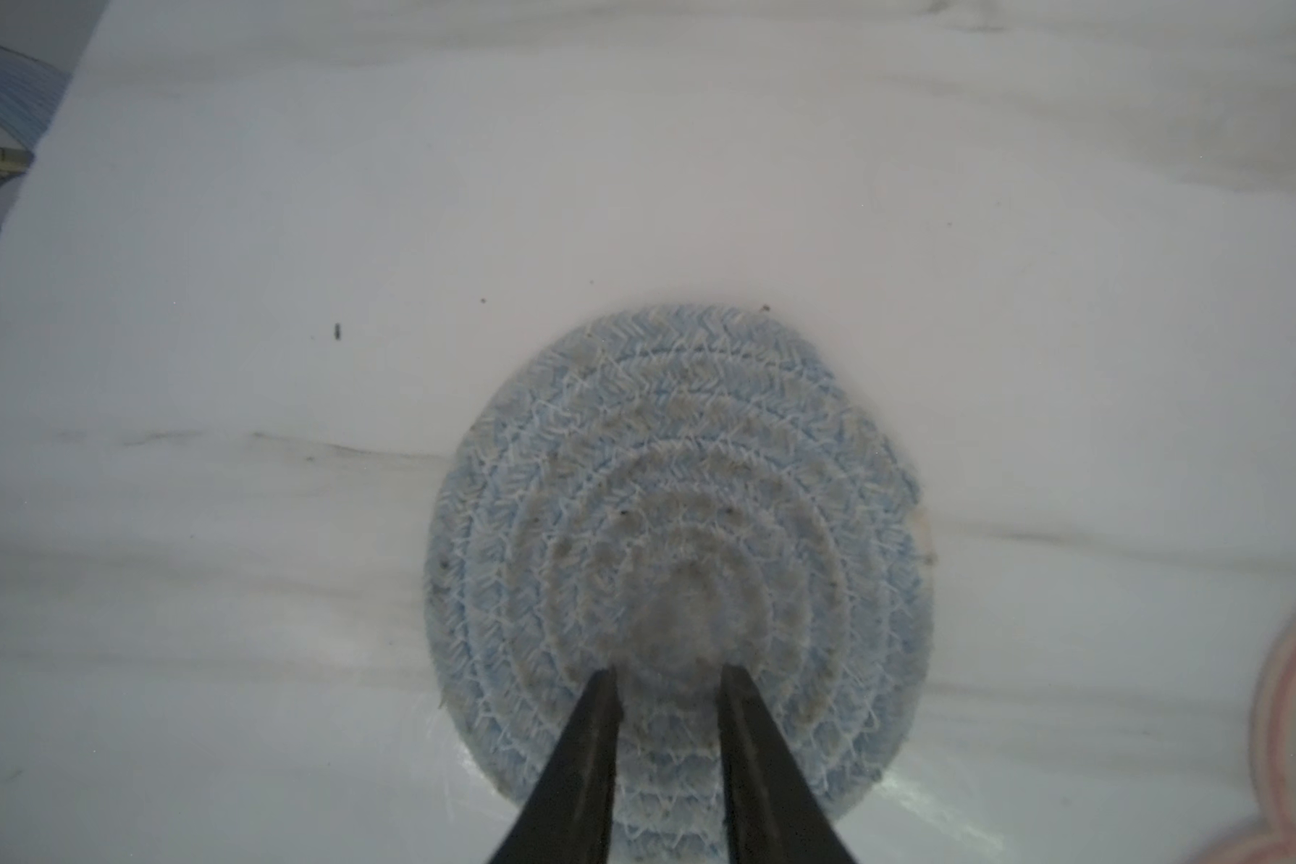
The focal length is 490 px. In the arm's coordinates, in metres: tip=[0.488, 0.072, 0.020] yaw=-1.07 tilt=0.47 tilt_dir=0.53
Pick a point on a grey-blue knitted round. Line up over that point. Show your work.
Grey-blue knitted round: at (676, 480)
Spot straight below the gripper: (672, 684)
Error right in the picture ≈ 0.001 m
Error up in the picture ≈ 0.040 m
Picture right, in the arm's axes = (cos(yaw), sin(yaw)) = (cos(-1.07), sin(-1.07)) = (0.480, -0.877)
Picture up, in the arm's axes = (-sin(yaw), cos(yaw)) = (0.877, 0.480)
Move = error right × picture right + error up × picture up = 0.001 × (0.480, -0.877) + 0.040 × (0.877, 0.480) = (0.036, 0.018) m
New position = tip + move = (0.488, 0.072) + (0.036, 0.018) = (0.524, 0.090) m
Distance to move = √(0.036² + 0.018²) = 0.040 m
Lined up before the move (within 0.02 m)? 0.040 ≥ 0.02, so no
